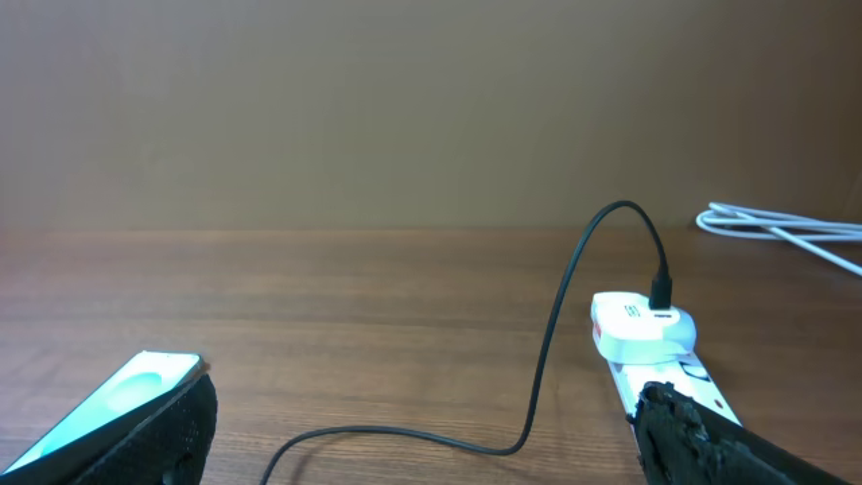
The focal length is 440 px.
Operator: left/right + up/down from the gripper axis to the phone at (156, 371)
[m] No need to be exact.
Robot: 0.23 m to the left, then 0.19 m down
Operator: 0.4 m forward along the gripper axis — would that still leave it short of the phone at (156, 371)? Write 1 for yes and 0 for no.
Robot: 0
